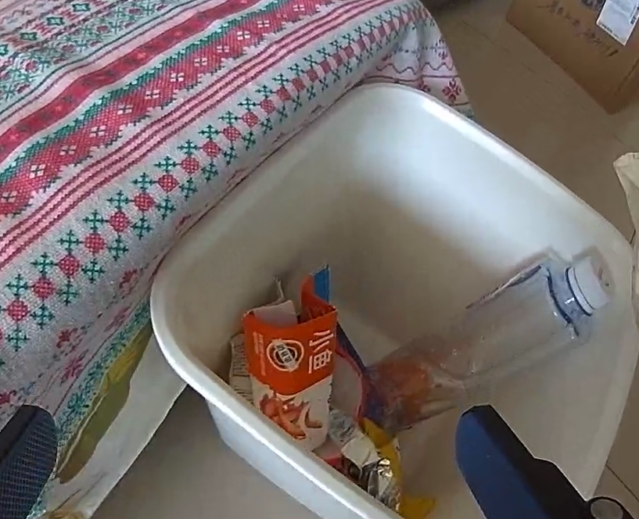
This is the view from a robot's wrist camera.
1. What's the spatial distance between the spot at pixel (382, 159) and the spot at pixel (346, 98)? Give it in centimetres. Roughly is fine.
The distance is about 7 centimetres.
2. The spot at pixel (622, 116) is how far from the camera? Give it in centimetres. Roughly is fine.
About 86 centimetres.
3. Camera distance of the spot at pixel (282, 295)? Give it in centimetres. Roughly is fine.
About 34 centimetres from the camera.
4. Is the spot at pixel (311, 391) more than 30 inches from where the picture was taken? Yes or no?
no
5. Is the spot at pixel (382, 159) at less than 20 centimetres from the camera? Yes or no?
no
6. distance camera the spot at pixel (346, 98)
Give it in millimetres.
About 268 millimetres from the camera.
